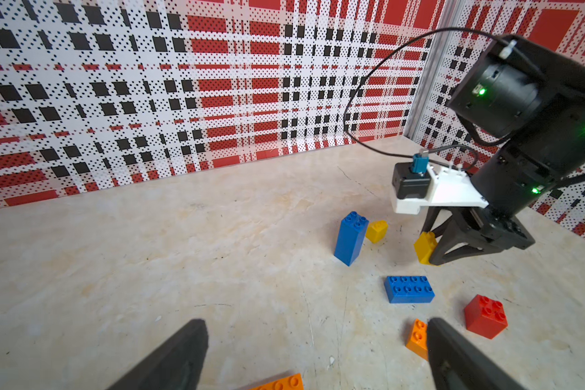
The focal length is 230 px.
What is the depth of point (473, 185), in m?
0.26
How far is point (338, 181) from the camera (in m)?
0.57
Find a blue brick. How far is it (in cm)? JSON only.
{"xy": [409, 290], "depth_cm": 33.0}
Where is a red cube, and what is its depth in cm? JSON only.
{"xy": [485, 319], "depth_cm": 29.5}
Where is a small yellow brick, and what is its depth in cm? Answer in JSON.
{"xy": [377, 229], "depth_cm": 41.1}
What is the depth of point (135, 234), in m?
0.38
